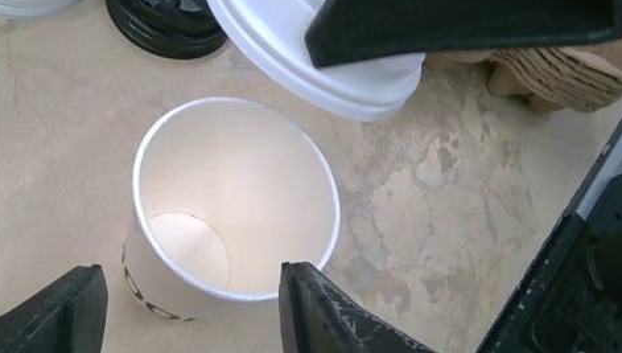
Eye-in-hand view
So how far away from us is the surface at (174, 172) in this picture, in m? Leave out the unit. Answer: 0.270
So how far away from us is the surface at (473, 70) in this picture, in m? Leave out the unit. Answer: 0.504
So how far away from us is the surface at (20, 316) in this picture, in m? Leave out the unit. Answer: 0.096
